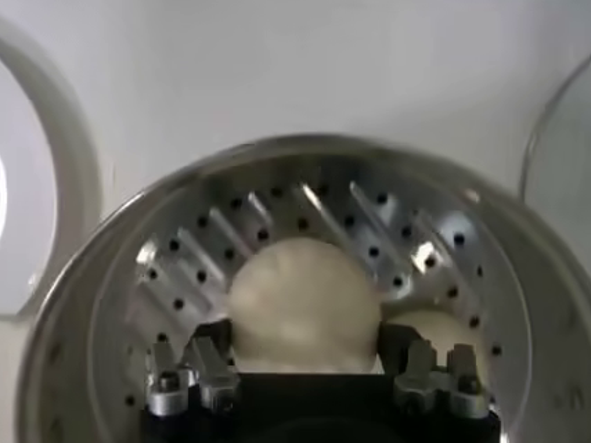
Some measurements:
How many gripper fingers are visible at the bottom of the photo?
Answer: There are two gripper fingers visible.
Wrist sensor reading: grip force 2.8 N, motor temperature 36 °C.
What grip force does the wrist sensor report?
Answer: 2.8 N
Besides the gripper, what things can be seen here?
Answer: Pale round buns, a metal pan with holes, a clear round-edged object, a white round object
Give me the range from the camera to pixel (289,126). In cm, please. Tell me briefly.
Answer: 40.6cm from the camera.
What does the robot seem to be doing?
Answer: Moving food into or out of a steamer
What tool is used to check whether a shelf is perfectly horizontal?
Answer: A spirit level
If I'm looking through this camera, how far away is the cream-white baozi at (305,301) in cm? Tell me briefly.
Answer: About 22.0cm.
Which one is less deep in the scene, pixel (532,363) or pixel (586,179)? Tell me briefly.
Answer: I'd say pixel (532,363).
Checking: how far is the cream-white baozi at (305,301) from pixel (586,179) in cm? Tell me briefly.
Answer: About 34.0cm.
